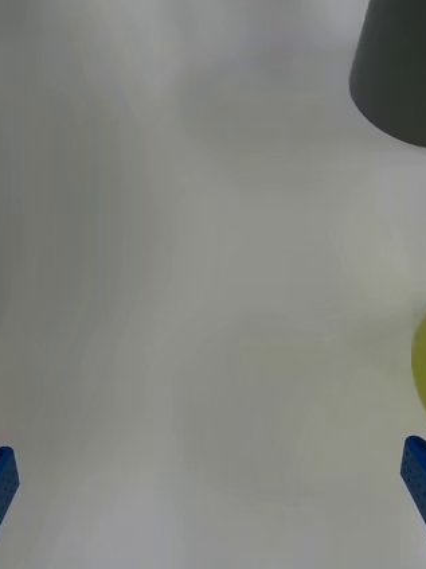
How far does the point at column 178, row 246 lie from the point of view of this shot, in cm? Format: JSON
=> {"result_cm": 46.9}
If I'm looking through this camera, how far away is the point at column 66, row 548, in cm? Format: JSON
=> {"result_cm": 33.7}
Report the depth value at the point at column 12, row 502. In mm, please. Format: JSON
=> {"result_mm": 347}
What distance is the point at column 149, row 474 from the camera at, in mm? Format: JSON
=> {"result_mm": 368}
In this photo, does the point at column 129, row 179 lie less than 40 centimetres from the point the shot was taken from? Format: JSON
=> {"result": false}
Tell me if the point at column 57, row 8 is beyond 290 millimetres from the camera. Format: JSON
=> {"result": true}
